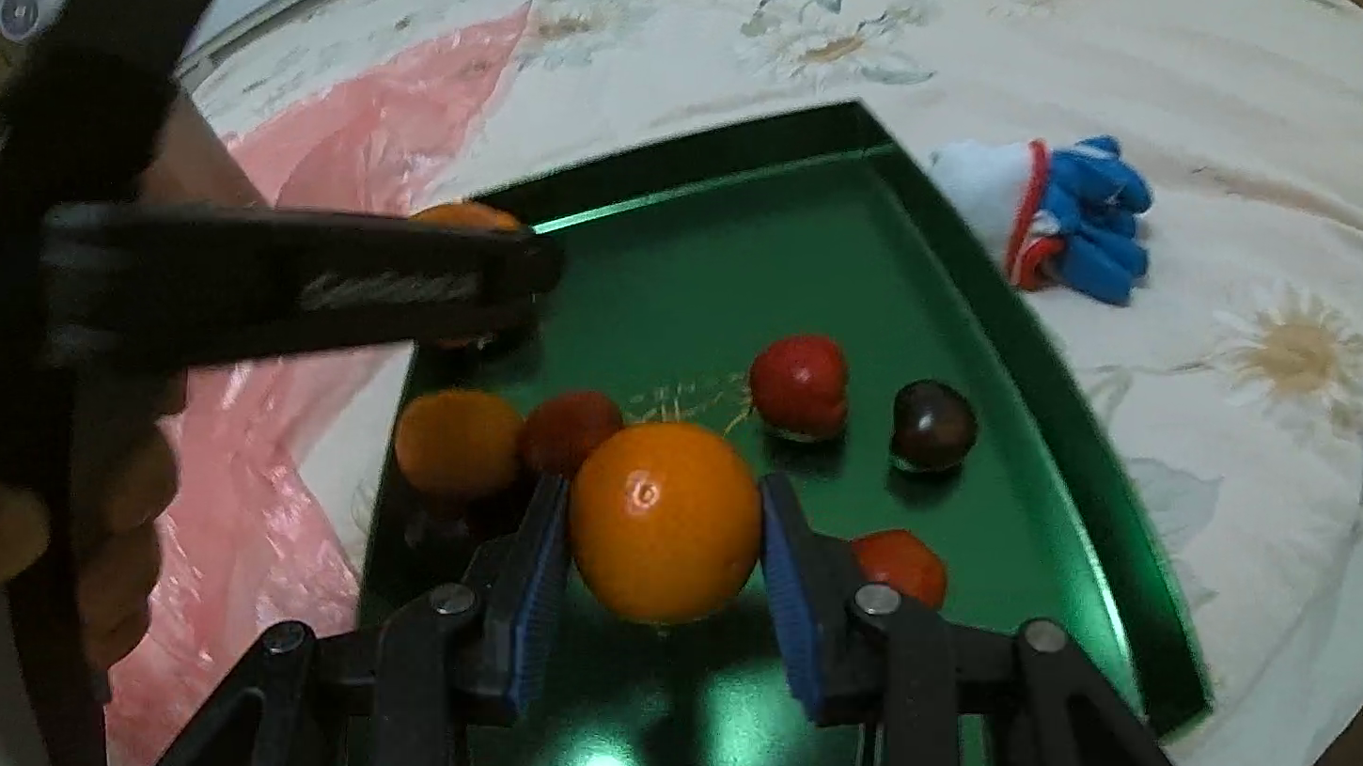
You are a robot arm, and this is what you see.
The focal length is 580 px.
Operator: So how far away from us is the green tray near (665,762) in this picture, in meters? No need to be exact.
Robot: roughly 0.12m
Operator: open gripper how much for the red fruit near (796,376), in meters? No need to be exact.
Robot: roughly 0.03m
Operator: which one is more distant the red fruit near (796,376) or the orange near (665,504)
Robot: the red fruit
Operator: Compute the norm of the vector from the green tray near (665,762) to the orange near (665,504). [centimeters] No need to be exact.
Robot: roughly 9cm
